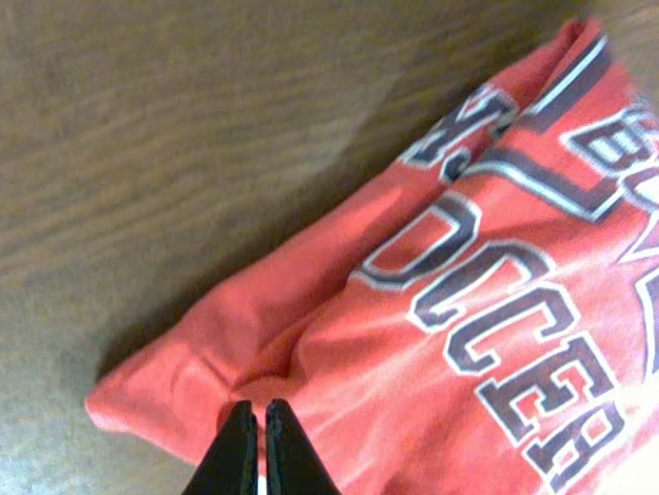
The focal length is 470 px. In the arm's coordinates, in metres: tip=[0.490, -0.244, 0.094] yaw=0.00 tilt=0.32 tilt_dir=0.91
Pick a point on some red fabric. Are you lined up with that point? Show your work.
Red fabric: pixel (476, 324)
Going straight down, the gripper lands at: (218, 301)
Error right in the image ≈ 0.094 m
Error up in the image ≈ -0.006 m
Image right, in the arm's axes = (cos(yaw), sin(yaw)) = (cos(0.00), sin(0.00)) = (1.000, 0.000)
Image up, in the arm's axes = (-sin(yaw), cos(yaw)) = (0.000, 1.000)
Move = error right · image right + error up · image up = 0.094 · (1.000, 0.000) + (-0.006) · (0.000, 1.000) = (0.094, -0.006) m
Goal = tip + move = (0.490, -0.244) + (0.094, -0.006) = (0.584, -0.250) m
Length of the move = √(0.094² + (-0.006)²) = 0.094 m
Lined up (within 0.02 m)? 0.094 ≥ 0.02, so no
